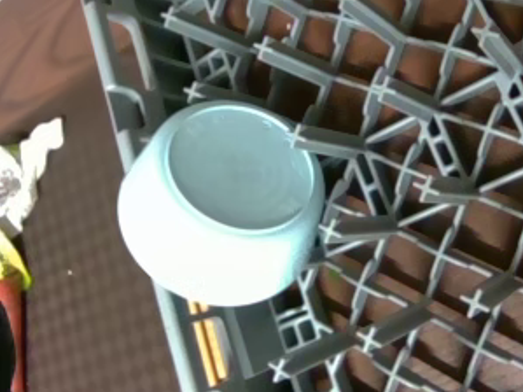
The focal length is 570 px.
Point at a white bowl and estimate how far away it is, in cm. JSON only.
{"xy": [219, 205], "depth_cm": 28.4}
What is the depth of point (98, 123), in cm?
49.5
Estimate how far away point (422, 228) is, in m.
0.340
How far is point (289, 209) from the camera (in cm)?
29.8
